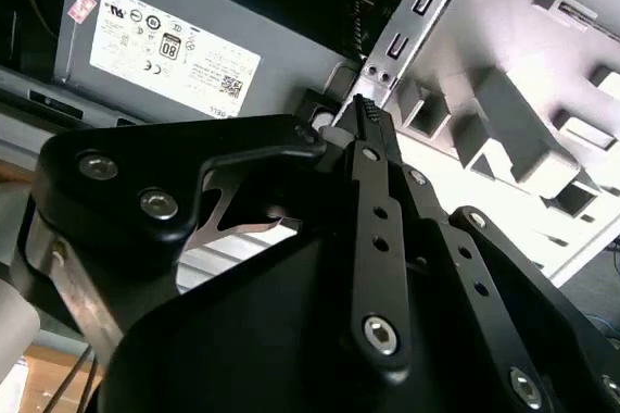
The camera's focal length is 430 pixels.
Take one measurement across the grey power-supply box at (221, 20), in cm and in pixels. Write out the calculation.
True size ≈ 15.2 cm
Endpoints: (62, 20), (346, 20)
Apparent size = 346 − 62 = 284 px
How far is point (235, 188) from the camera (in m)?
0.104
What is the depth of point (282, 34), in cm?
20.4
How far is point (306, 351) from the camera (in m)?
0.066
